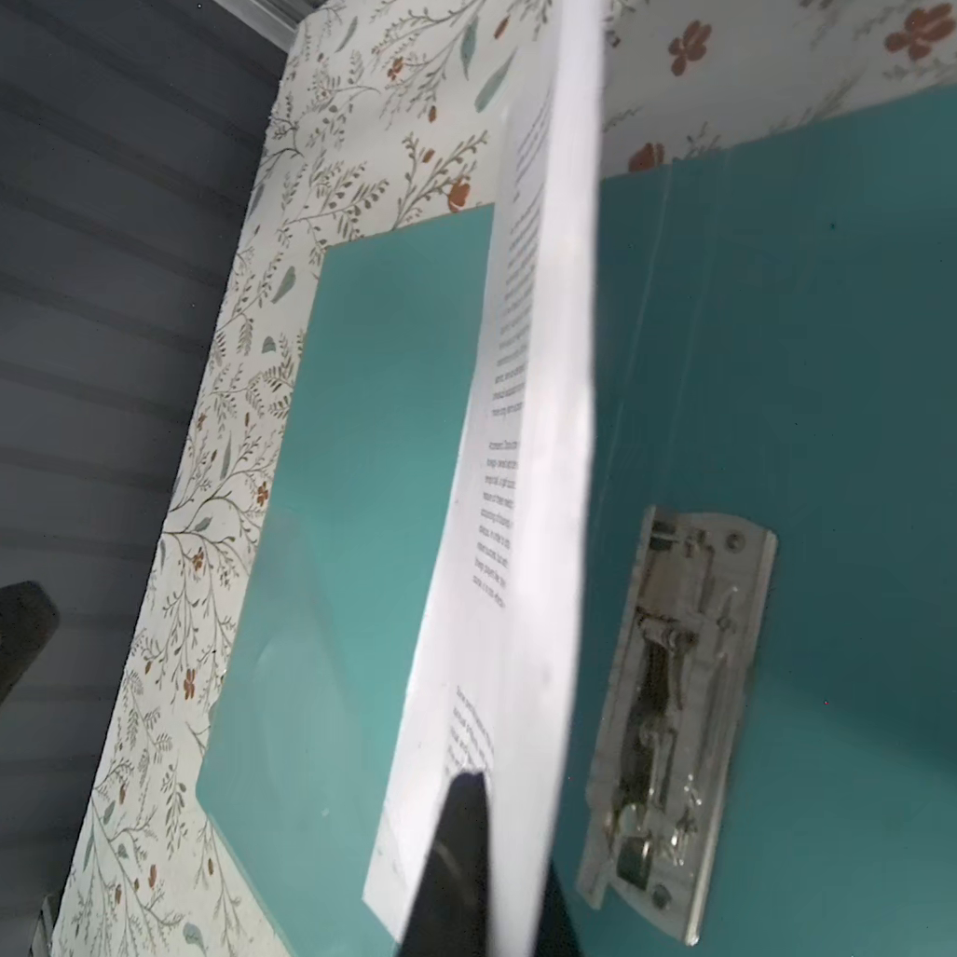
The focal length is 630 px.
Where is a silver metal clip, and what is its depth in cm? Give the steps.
Position in the image: (682, 665)
Endpoints: (604, 709), (736, 736)
Span in the image = sqrt((736 - 604)^2 + (736 - 709)^2) = 135 px
Real span: about 3.7 cm
Distance = focal length * real span / span in the image = 630 * 3.7 / 135 = 17.3 cm
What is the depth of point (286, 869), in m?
0.281
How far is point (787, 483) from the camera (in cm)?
16.0
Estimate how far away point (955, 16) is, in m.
0.156
